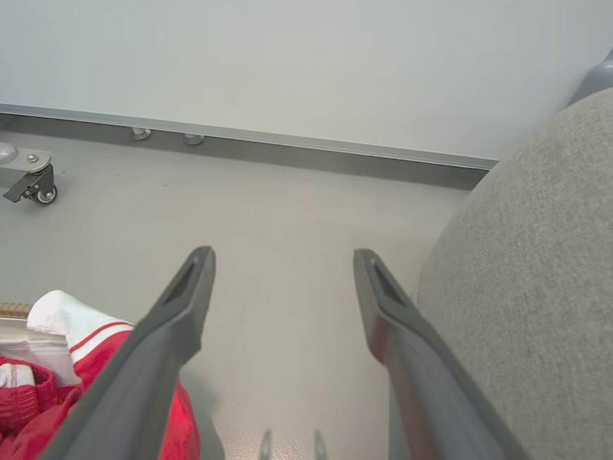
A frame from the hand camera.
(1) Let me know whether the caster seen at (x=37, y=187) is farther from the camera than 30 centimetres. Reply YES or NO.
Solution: YES
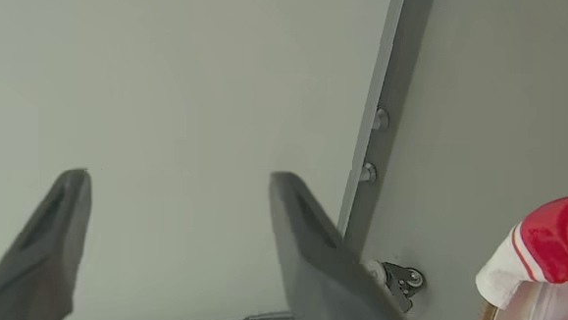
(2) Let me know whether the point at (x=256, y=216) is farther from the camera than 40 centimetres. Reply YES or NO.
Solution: YES
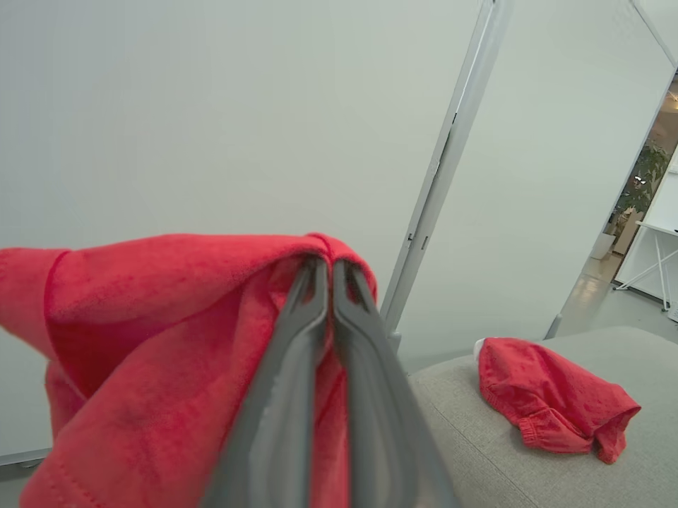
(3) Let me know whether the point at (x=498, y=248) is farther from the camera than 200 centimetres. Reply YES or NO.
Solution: NO
